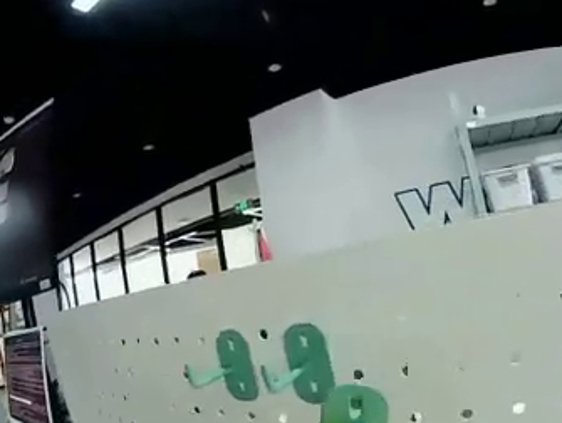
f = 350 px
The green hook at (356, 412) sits 0.1 m from the camera.
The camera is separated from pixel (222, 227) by 3.9 m.
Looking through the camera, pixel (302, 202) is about 2.8 m away.
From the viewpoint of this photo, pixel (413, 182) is 2.5 m away.
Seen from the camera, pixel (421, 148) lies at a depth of 2.5 m.
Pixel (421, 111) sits 2.5 m from the camera.
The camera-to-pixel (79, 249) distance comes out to 5.3 m.
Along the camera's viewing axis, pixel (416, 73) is 2.7 m out.
